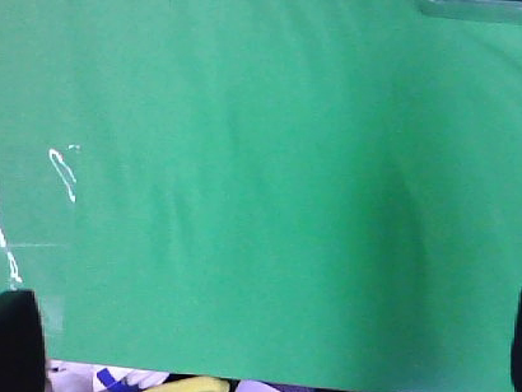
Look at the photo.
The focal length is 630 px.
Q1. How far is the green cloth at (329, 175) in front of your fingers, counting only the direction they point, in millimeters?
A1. Looks like 242 mm.

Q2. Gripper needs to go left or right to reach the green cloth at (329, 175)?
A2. Pretty sure it's right.

